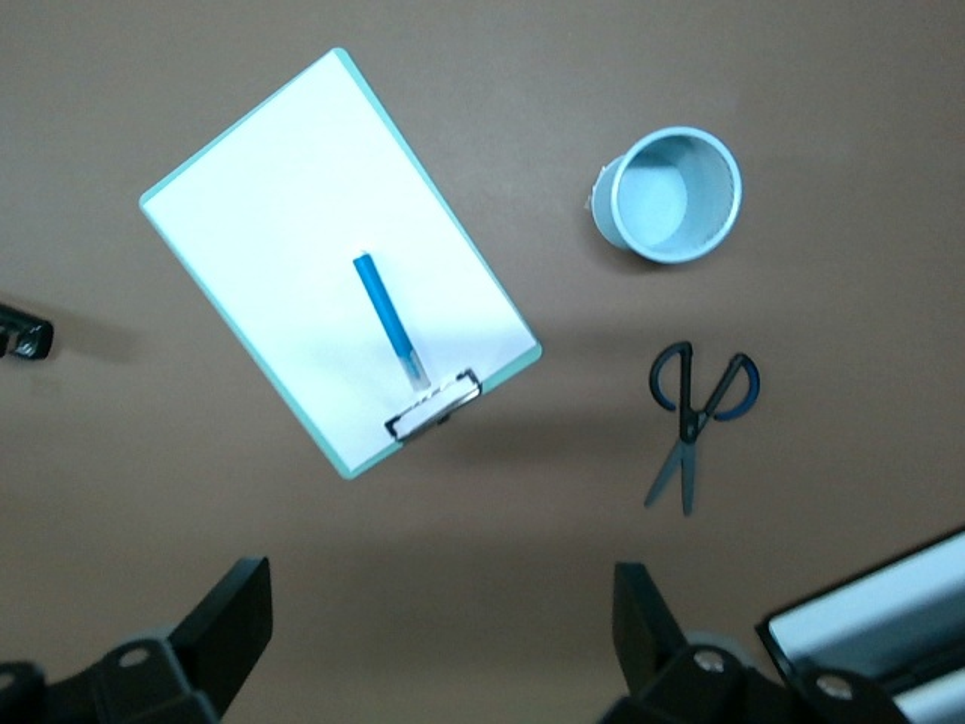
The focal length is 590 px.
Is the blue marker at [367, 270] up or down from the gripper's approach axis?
Up.

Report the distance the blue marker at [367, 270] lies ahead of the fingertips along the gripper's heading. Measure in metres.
Roughly 0.347 m.

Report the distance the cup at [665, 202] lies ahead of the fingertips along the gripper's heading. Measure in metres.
Roughly 0.345 m.

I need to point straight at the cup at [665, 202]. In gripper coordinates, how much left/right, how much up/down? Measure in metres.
Right 0.165 m, up 0.157 m.

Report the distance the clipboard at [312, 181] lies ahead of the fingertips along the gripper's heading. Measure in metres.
Roughly 0.358 m.

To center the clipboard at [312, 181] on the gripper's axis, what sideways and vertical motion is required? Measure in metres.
Left 0.134 m, up 0.176 m.

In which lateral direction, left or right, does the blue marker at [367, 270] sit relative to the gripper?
Left.

